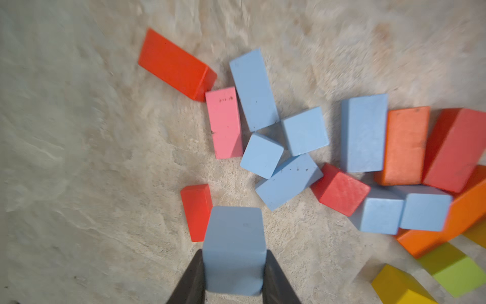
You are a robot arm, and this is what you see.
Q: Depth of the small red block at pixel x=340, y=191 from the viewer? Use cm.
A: 14.1 cm
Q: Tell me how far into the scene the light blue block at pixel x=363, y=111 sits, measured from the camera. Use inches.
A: 5.3 in
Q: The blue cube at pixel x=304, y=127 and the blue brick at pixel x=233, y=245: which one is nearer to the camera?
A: the blue brick
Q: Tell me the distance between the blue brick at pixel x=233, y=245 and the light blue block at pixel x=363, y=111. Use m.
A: 0.137 m
